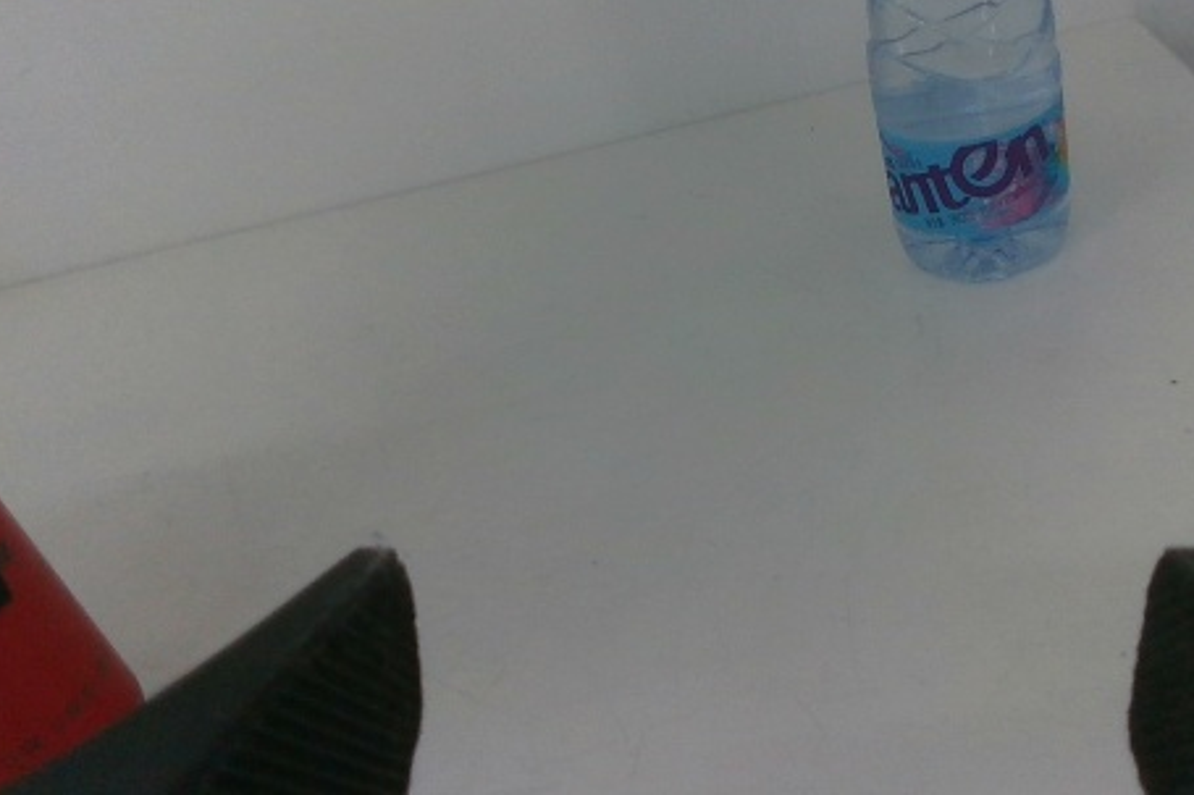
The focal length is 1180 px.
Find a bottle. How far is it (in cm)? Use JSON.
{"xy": [961, 51], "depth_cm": 39.1}
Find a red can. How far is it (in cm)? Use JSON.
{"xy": [6, 680], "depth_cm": 27.6}
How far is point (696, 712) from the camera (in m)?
0.302
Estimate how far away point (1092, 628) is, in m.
0.297
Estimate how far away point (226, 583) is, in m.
0.389
